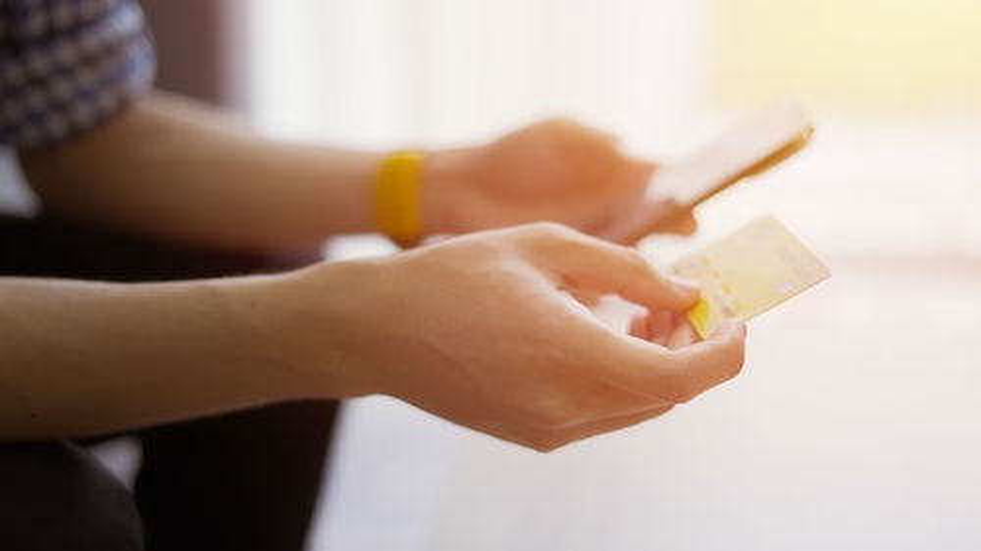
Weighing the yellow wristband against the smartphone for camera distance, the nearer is the smartphone.
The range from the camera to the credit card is 0.551 m.
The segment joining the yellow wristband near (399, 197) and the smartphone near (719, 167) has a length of 0.176 m.
